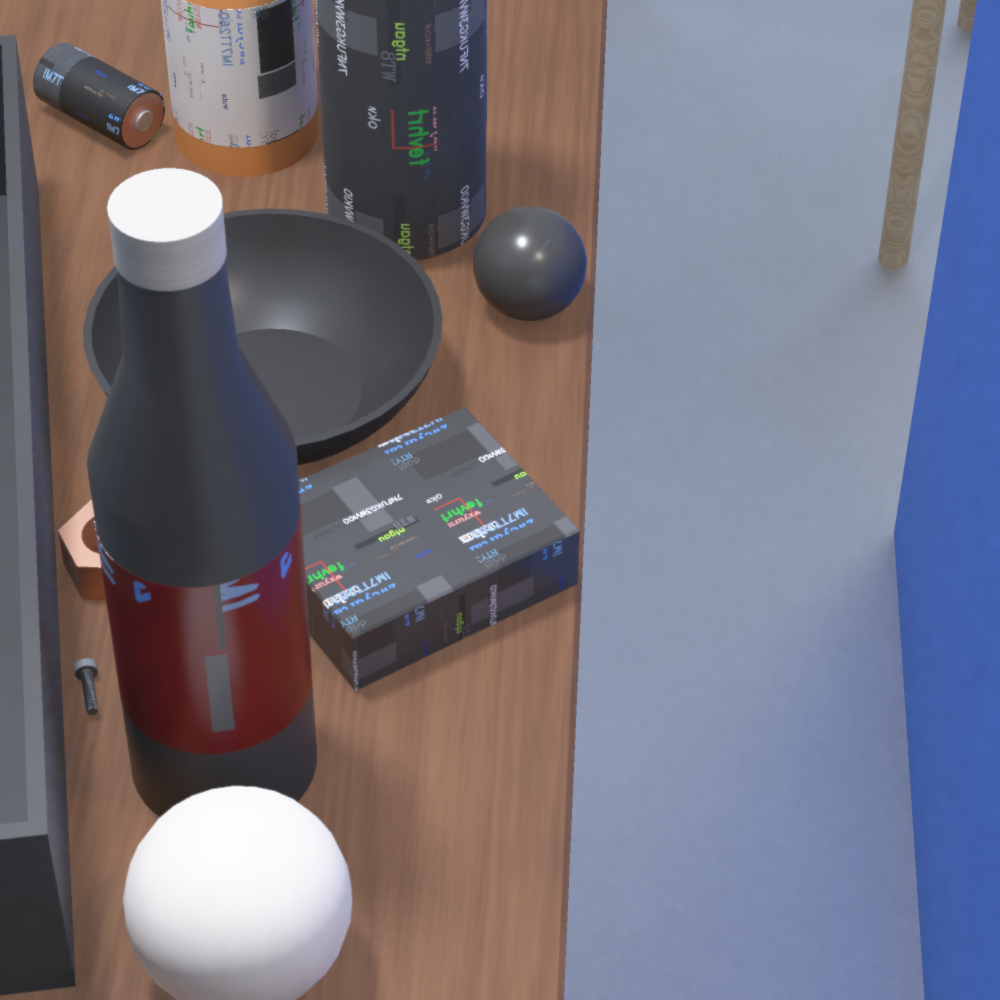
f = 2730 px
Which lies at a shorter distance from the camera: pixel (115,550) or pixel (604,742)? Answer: pixel (115,550)
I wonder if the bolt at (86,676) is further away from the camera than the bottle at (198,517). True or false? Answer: true
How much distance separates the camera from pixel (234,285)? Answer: 40.2 inches
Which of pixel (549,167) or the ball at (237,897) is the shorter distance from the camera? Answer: the ball at (237,897)
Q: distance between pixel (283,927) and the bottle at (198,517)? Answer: 4.7 inches
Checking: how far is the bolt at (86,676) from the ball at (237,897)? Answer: 6.0 inches
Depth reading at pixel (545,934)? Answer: 32.9 inches
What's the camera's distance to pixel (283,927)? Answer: 30.4 inches
